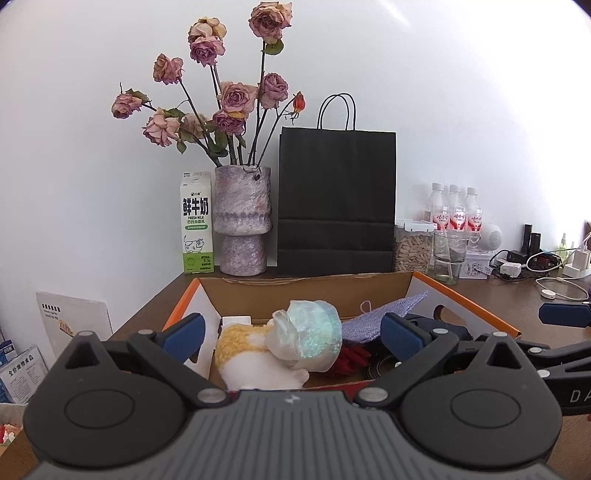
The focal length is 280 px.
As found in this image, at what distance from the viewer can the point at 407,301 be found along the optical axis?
26.0cm

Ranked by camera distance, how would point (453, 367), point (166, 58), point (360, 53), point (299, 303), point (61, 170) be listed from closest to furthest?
point (453, 367) → point (299, 303) → point (166, 58) → point (360, 53) → point (61, 170)

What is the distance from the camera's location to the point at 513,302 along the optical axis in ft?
1.373

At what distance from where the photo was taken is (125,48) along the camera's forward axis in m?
0.573

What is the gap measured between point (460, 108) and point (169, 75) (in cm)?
75.9

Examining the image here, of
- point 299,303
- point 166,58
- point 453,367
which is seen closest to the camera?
point 453,367

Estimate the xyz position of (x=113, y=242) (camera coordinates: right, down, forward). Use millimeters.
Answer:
(-539, -13, 701)

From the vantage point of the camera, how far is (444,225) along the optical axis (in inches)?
24.68

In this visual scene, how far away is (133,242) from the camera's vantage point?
701mm

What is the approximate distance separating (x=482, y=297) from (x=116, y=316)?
1016 mm

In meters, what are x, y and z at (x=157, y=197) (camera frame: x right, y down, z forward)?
(-0.368, -0.135, 0.677)

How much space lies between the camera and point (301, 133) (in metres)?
0.557

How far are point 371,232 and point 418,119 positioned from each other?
363 mm

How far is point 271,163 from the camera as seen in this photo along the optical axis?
641 mm

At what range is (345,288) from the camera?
387 mm

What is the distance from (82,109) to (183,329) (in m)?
0.937

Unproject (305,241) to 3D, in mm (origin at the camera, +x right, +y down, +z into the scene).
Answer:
(25, -12, 584)

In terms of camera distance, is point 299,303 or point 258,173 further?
point 258,173

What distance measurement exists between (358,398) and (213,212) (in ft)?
1.898

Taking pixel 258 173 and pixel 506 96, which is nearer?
pixel 258 173

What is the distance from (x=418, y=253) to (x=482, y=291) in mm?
178

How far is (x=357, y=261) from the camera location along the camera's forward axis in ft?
1.935
